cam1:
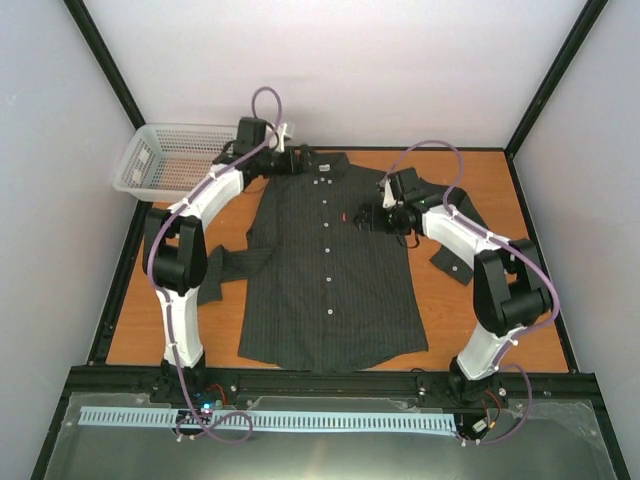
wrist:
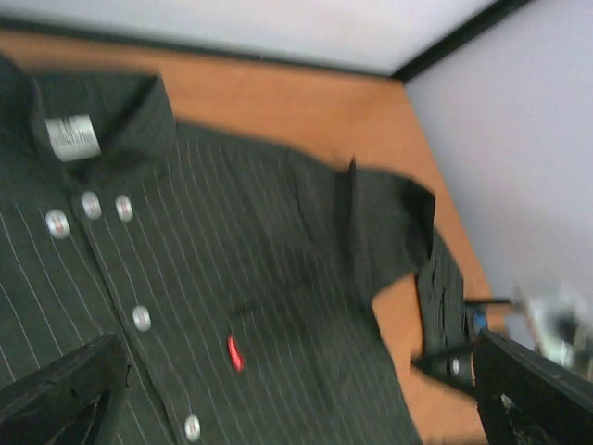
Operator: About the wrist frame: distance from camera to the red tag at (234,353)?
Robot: 28.2 cm.
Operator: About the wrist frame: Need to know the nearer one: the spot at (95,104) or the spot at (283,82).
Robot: The spot at (95,104).
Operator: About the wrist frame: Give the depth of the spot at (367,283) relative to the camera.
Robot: 41.2 cm.
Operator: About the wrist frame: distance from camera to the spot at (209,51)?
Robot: 38.2 cm.
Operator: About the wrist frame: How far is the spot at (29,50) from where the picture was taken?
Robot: 25.4 cm.
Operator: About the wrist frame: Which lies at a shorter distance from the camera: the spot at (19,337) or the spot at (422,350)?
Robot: The spot at (19,337).
